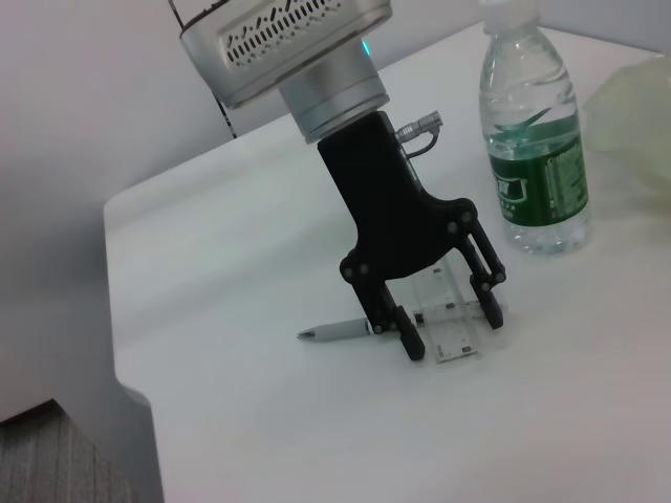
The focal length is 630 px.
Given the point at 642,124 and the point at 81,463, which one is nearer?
the point at 642,124

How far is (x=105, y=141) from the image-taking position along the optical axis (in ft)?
2.615

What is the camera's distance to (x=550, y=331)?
393 millimetres

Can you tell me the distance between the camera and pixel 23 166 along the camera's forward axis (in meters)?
0.761

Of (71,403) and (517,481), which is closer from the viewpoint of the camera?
(517,481)

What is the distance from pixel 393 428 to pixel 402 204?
0.131m

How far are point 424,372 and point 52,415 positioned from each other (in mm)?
1628

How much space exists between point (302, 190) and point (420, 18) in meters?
0.369

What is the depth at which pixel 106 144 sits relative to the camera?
0.799 m

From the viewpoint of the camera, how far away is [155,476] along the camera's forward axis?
1014 millimetres

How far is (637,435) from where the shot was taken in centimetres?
31.9

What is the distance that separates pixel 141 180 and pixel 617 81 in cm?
58.9

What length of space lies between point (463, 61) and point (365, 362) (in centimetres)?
51.2

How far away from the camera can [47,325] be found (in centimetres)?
84.3

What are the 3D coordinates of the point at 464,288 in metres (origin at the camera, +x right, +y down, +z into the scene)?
(0.087, 0.025, 0.452)

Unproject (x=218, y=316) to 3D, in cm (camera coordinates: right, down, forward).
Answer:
(-10.2, 5.3, 52.4)

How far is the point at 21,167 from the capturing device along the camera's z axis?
76.1 centimetres

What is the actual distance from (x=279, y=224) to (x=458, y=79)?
307 mm

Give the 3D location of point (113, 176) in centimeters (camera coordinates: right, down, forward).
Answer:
(-29.3, -9.8, 81.9)

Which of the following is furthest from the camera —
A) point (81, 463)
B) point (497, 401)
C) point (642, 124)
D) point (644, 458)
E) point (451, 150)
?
point (81, 463)

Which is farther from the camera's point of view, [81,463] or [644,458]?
[81,463]

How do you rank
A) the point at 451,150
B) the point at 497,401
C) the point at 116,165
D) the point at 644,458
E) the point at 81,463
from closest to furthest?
the point at 644,458, the point at 497,401, the point at 451,150, the point at 116,165, the point at 81,463

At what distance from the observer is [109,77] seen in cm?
77.1
